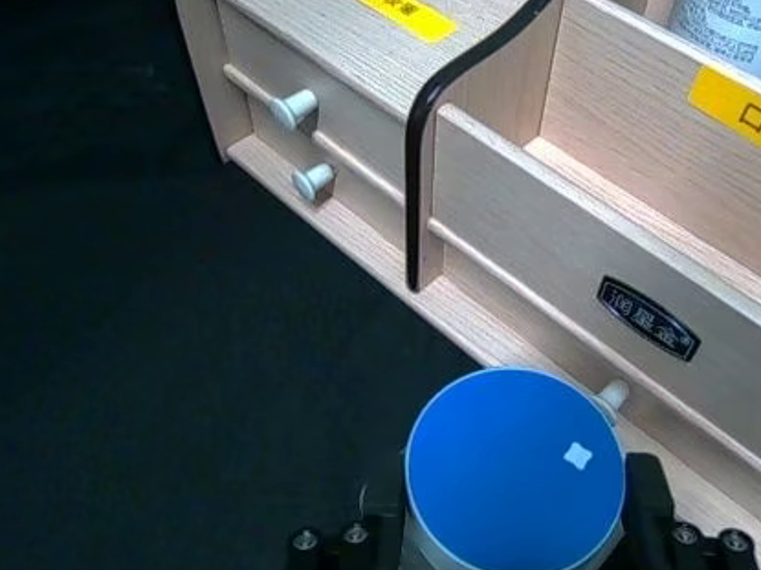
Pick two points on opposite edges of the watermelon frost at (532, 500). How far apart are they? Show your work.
Real size ≈ 4.5 cm
Edge pixels: (406, 496), (623, 504)
Size in the image = √((623 − 406)² + (504 − 496)²) = 217 px
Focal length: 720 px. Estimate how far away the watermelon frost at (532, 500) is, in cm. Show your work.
Distance from the camera = focal length × real size / size in the image = 720 × 4.5 / 217 = 14.9 cm
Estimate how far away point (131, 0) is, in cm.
37.0
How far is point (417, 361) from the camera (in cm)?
25.1
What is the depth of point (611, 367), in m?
0.213
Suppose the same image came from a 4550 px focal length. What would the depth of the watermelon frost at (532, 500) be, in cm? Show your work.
Distance from the camera = focal length × real size / size in the image = 4550 × 4.5 / 217 = 94.4 cm
